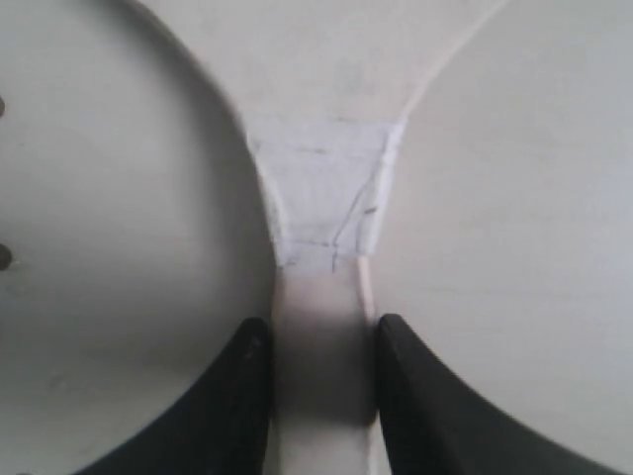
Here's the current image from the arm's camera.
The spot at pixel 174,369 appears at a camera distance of 13.5 centimeters.
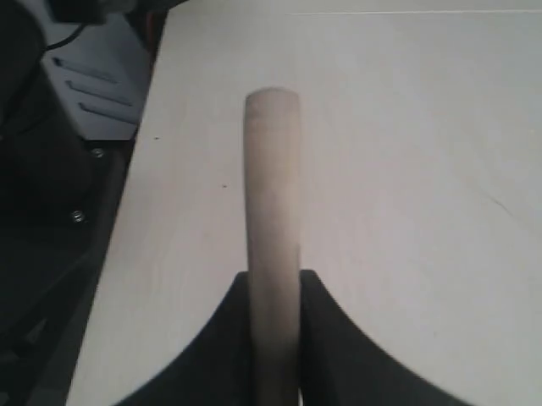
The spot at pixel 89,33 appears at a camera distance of 105.7 centimeters.
